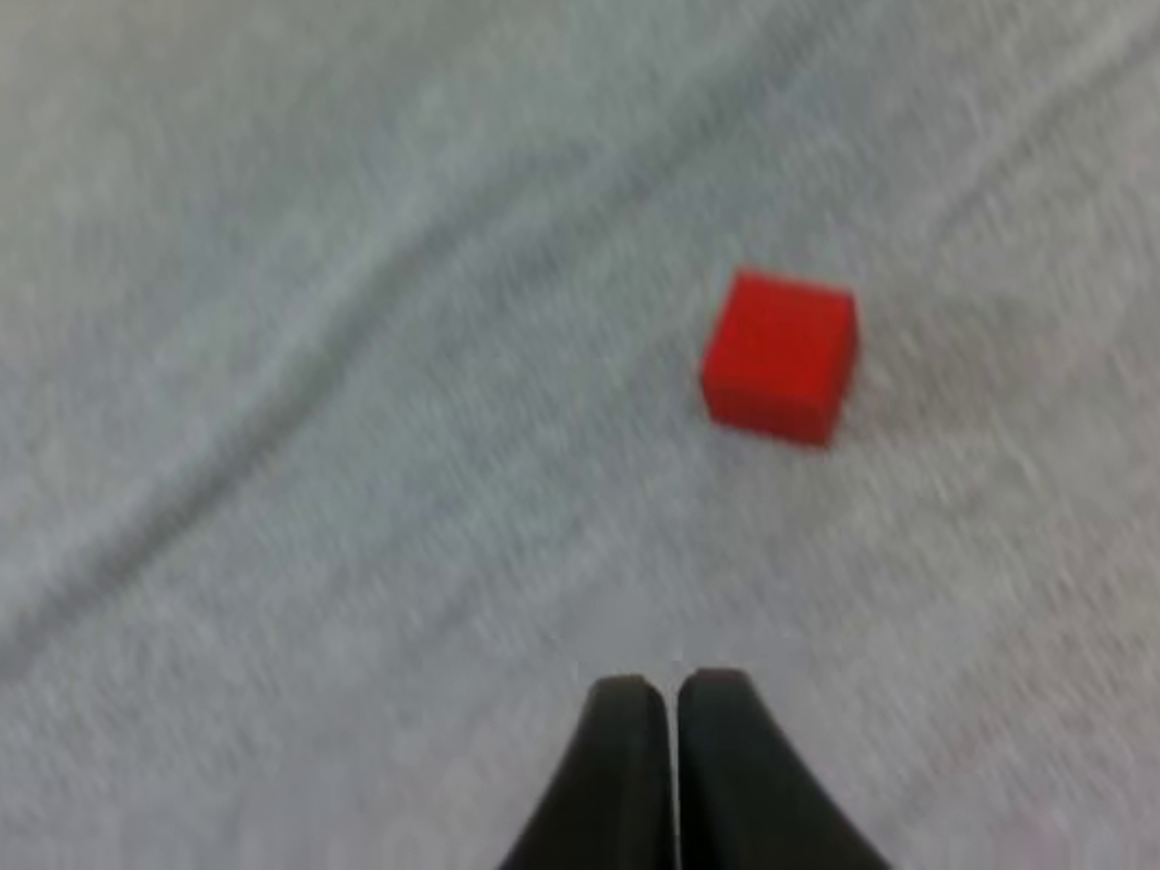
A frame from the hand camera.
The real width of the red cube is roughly 4.6 cm.
